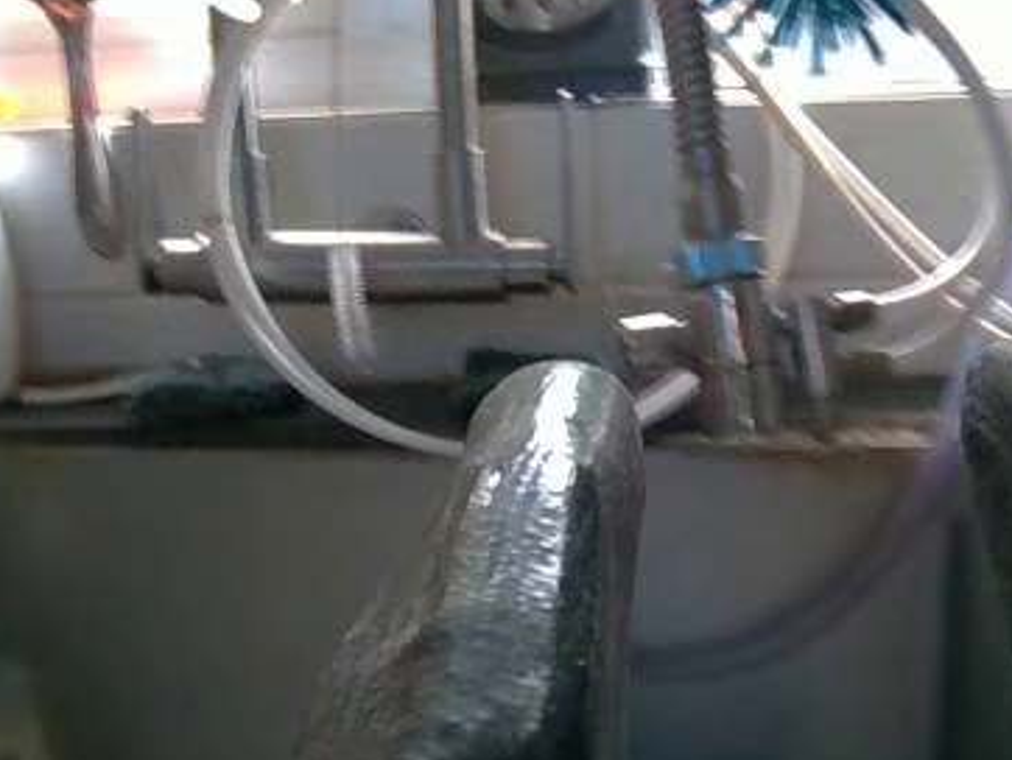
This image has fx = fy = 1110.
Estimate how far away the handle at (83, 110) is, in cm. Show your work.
Real size ≈ 12.0 cm
Opposite edges: (65, 0), (107, 257)
Size in pixels = √((107 − 65)² + (257 − 0)²) = 260 px
Distance = focal length × real size ÷ size in pixels = 1110 × 12.0 ÷ 260 = 51.2 cm
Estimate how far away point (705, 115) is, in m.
0.296
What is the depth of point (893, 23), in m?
0.302
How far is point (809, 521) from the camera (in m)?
0.465
